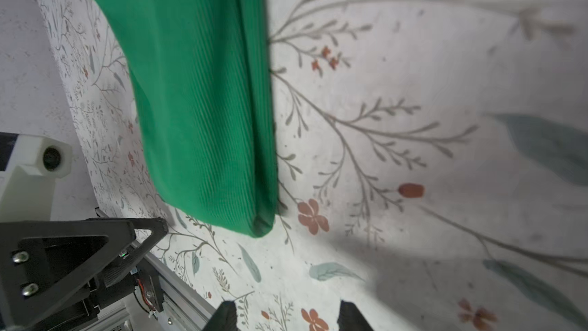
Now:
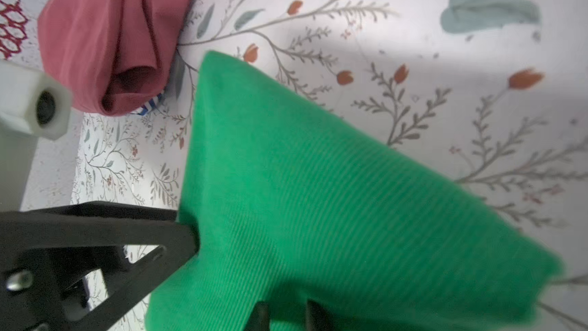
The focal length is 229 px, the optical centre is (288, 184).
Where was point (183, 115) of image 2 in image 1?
out of view
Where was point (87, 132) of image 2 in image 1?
[48, 25]
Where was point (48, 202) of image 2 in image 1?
[57, 126]
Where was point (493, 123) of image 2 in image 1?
out of view
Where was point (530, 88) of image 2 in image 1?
out of view
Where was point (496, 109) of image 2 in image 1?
out of view
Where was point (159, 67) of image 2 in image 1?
out of view
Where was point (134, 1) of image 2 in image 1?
out of view
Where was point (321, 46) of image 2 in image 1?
out of view
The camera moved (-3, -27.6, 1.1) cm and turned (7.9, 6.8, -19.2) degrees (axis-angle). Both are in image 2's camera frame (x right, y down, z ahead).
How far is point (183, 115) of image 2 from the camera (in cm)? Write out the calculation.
In image 1: out of view, so can't triangulate
Depth by eye ≈ 21.8 cm
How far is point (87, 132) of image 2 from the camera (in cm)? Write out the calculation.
In image 1: (48, 25)
Lens distortion: small, but non-square pixels can throw off triangulation
Depth by eye ≈ 41.2 cm
